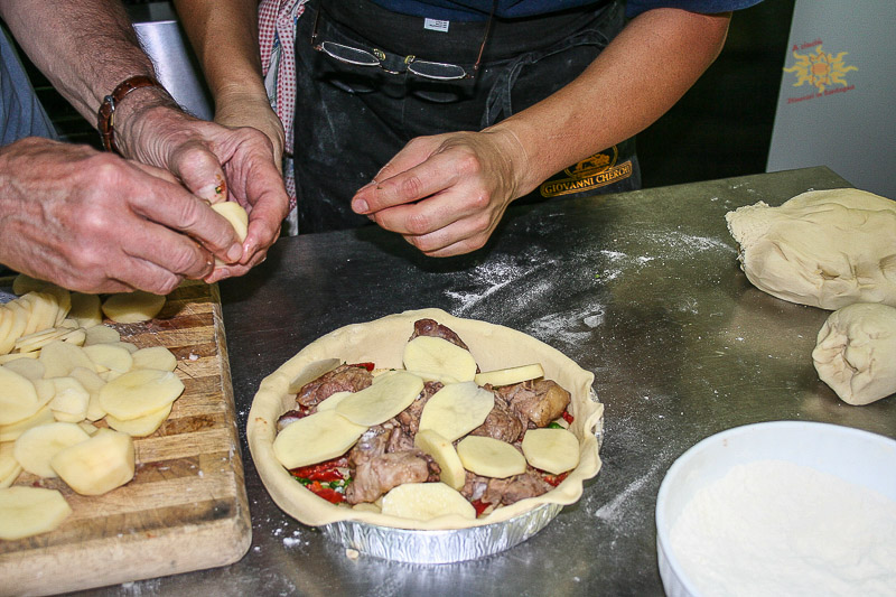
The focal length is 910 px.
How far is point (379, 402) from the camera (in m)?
0.684
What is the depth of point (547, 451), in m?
0.661
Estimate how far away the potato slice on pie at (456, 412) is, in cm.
67.8
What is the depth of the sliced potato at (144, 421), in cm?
68.2
